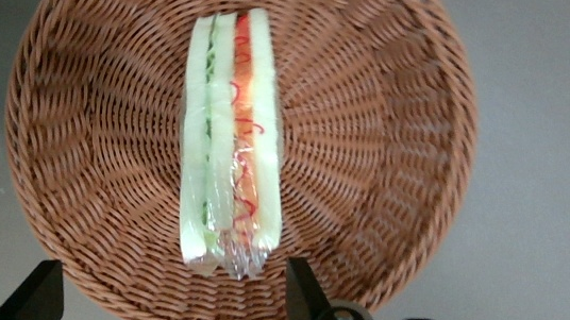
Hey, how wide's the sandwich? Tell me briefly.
Around 57 mm, I'd say.
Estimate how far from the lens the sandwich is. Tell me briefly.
227 mm or so.
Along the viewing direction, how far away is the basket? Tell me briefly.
Approximately 292 mm.
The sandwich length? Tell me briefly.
I'd put the sandwich at 159 mm.
